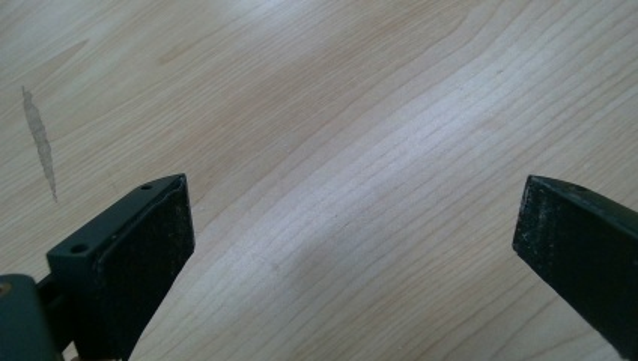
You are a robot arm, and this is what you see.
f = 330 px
From the viewpoint of this photo, the surface at (294, 306) is 14.7 centimetres away.
The surface at (364, 268) appears at a camera distance of 14.5 centimetres.
Given the surface at (74, 50) and the surface at (212, 306), the farther one from the lens is the surface at (74, 50).
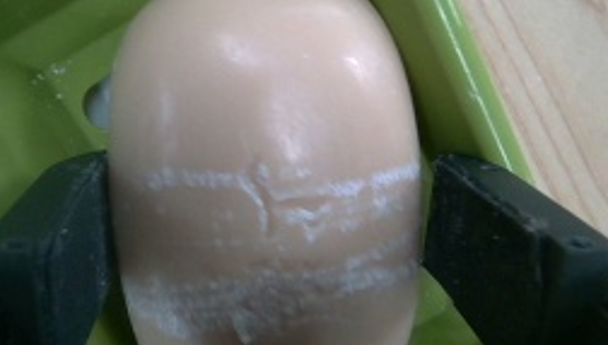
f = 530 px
From the viewpoint of this photo, the surface at (553, 302) is 7.3 centimetres away.
The surface at (534, 1) appears at a camera distance of 13.3 centimetres.
